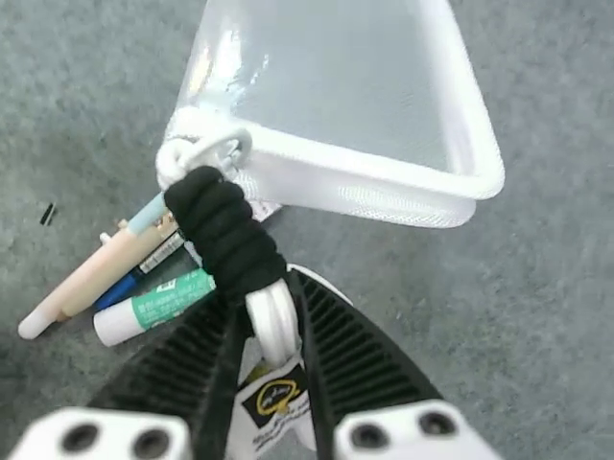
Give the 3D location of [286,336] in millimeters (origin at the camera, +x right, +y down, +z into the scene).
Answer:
(-4, 27, 103)

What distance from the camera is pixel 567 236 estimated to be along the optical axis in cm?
28.8

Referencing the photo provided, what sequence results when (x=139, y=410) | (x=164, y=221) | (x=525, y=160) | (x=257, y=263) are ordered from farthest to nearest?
(x=525, y=160)
(x=164, y=221)
(x=257, y=263)
(x=139, y=410)

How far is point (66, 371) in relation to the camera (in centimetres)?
23.9

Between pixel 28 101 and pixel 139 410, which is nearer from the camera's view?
pixel 139 410

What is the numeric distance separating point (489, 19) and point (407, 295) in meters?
0.19

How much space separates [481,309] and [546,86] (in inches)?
6.17

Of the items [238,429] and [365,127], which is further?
[365,127]

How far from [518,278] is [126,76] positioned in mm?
271

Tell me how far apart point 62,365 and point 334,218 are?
17.3 centimetres

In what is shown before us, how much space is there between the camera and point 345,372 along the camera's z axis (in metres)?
0.09

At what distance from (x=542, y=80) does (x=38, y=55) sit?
31.5 cm

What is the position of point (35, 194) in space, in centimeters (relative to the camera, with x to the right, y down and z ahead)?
(-14.8, -1.7, 24.3)

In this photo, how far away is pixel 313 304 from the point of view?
0.363 feet

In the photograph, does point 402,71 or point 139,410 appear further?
point 402,71

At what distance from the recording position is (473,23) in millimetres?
290

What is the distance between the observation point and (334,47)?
0.894 ft

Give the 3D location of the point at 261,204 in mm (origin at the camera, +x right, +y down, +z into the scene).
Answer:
(-23, -12, 246)

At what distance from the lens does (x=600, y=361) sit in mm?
285

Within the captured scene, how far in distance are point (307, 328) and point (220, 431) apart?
0.03 m

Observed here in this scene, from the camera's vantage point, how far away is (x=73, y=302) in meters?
0.23

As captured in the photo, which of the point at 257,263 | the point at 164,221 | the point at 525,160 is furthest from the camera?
the point at 525,160

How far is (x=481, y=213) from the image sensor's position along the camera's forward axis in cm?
28.0
